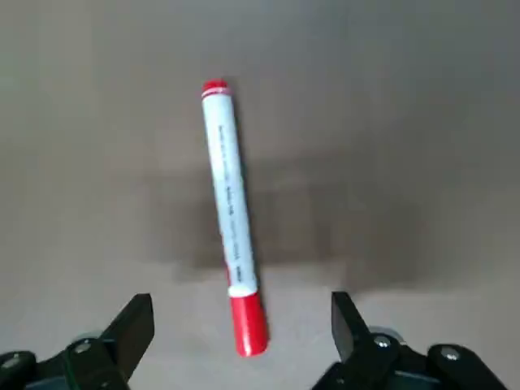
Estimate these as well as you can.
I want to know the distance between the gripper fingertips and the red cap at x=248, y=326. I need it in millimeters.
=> 10mm.
